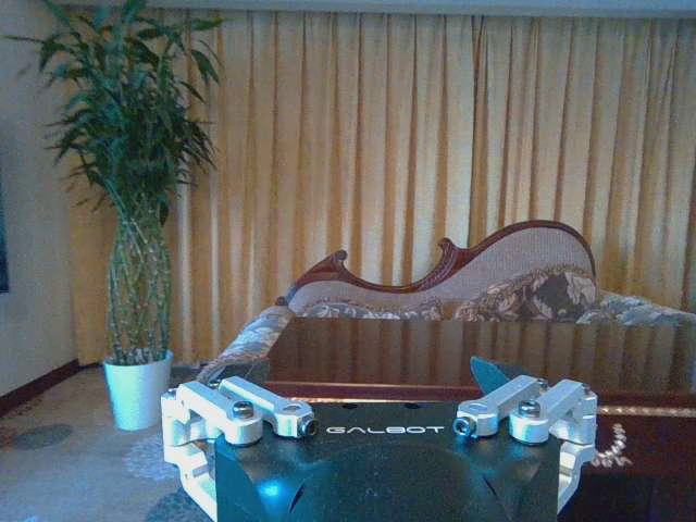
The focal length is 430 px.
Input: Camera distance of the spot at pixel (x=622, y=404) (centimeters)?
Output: 70.3
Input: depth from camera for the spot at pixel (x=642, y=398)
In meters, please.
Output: 0.701
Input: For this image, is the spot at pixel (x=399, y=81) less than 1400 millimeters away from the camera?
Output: No
